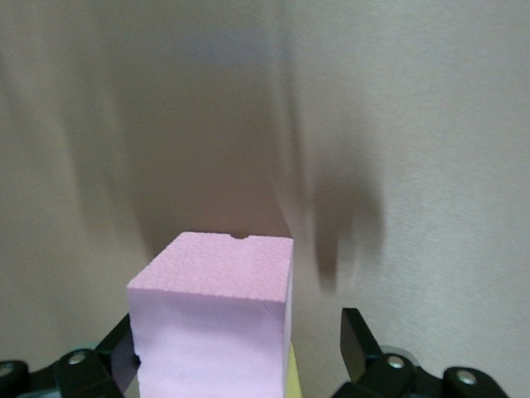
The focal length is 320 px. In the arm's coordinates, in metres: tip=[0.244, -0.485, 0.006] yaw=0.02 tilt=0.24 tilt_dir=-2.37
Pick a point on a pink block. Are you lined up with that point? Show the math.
Pink block: pixel (210, 300)
Going straight down, the gripper lands at: (247, 324)
Offset right in the image: about -0.001 m
Offset up in the image: about 0.039 m
Image right, in the arm's axes = (cos(yaw), sin(yaw)) = (cos(0.02), sin(0.02)) = (1.000, 0.020)
Image up, in the arm's axes = (-sin(yaw), cos(yaw)) = (-0.020, 1.000)
Move = offset right * image right + offset up * image up = -0.001 * (1.000, 0.020) + 0.039 * (-0.020, 1.000) = (-0.002, 0.039) m
New position = tip + move = (0.244, -0.485) + (-0.002, 0.039) = (0.242, -0.446) m
Length of the move = sqrt((-0.002)^2 + 0.039^2) = 0.039 m
Lined up (within 0.02 m)? 0.039 >= 0.02, so no
